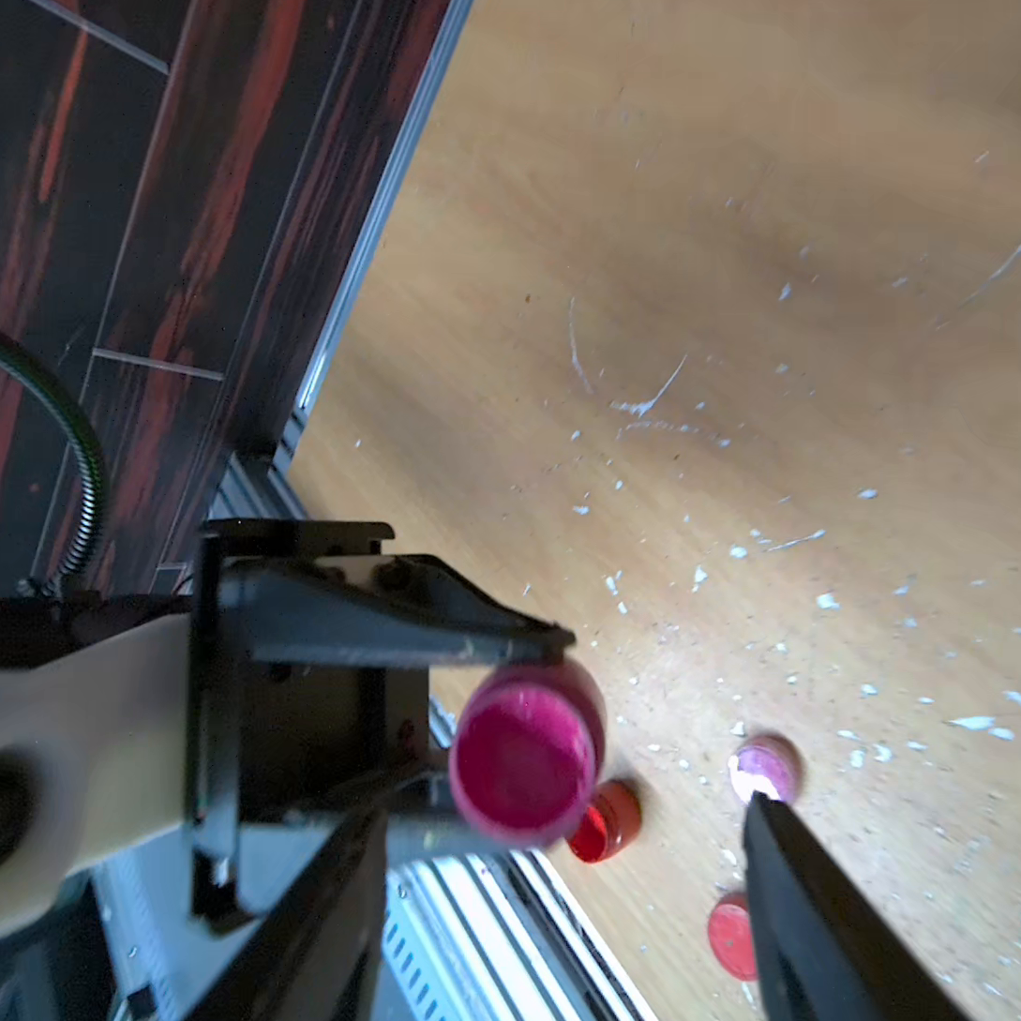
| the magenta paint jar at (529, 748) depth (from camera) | 13.0 centimeters |
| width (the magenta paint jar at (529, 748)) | 3.2 centimeters |
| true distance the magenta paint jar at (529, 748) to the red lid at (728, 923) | 26.1 centimeters |
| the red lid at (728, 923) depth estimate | 31.6 centimeters |
